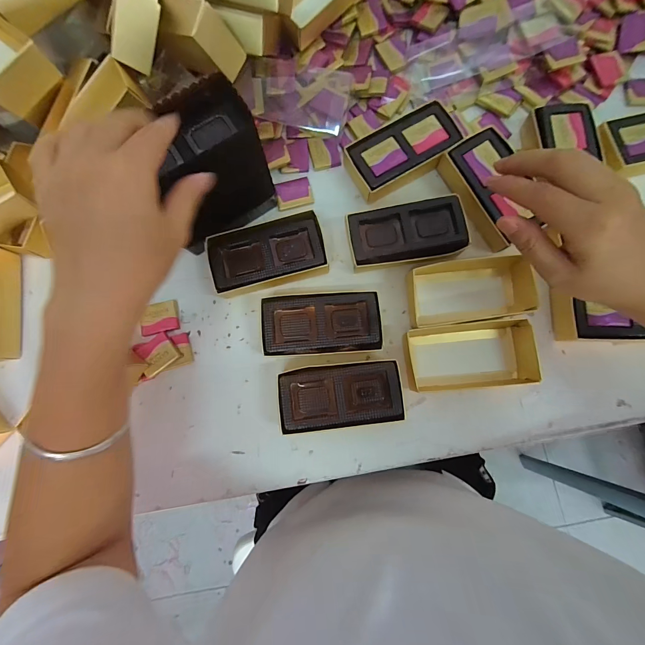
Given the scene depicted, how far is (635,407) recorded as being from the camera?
310 millimetres

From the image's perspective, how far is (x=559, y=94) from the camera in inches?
14.17

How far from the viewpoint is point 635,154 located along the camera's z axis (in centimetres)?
32.0

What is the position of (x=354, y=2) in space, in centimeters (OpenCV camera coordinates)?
(3.7, -36.5, 36.2)

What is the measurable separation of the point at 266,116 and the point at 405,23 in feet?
0.651

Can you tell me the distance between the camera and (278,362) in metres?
0.330

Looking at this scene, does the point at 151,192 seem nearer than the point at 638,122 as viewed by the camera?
Yes

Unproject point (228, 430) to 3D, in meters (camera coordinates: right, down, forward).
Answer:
(-0.095, 0.109, 0.321)

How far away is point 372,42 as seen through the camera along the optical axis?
0.372m

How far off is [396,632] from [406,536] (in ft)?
0.232

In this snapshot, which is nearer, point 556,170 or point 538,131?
point 556,170

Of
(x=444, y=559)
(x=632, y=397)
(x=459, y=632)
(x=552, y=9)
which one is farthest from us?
(x=552, y=9)

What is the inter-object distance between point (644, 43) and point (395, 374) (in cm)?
46.6

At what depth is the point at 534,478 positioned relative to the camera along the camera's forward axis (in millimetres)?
914

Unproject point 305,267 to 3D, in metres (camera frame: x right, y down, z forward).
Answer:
(-0.017, -0.055, 0.314)

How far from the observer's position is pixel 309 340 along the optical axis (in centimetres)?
30.9

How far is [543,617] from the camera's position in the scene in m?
0.179

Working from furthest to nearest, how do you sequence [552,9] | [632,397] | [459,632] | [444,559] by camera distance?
[552,9], [632,397], [444,559], [459,632]

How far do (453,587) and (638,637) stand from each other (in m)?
0.089

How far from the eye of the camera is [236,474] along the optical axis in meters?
0.313

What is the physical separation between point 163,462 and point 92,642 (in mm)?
152

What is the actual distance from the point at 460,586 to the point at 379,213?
11.90 inches

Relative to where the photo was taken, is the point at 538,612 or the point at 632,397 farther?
the point at 632,397
